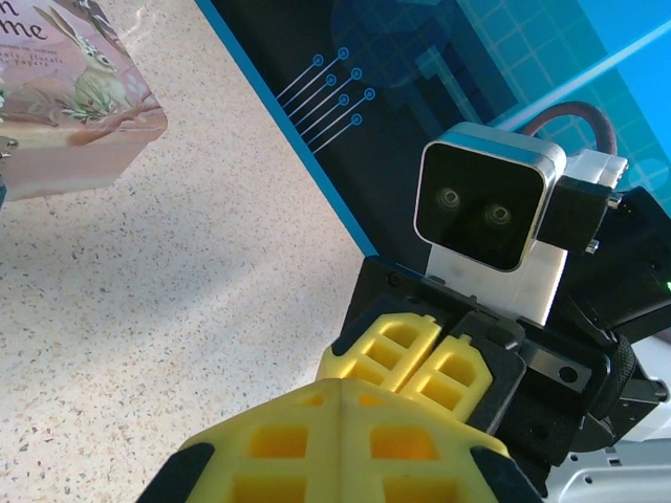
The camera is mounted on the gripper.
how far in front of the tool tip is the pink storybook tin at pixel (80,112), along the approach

19.4 cm

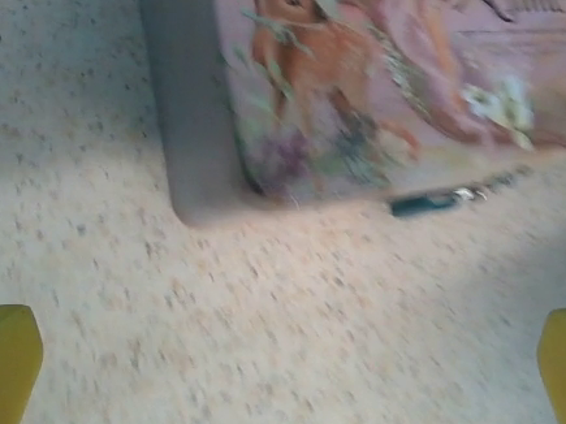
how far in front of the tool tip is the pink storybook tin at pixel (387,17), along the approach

12.3 cm

